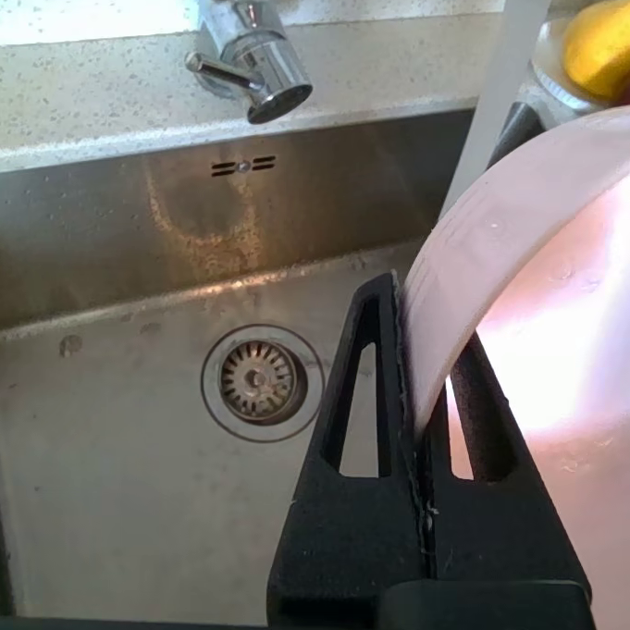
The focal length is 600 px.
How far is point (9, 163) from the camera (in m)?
0.393
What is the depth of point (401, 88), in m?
0.490
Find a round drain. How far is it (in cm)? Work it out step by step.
Location: (262, 369)
Endpoints: (262, 326), (262, 441)
Apparent size = 441 - 326 = 115 px
Physical size ~ 11.7 cm
Distance from the camera = focal length * physical size / apparent size = 600 * 11.7 / 115 = 61.0 cm
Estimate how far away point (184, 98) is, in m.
0.435
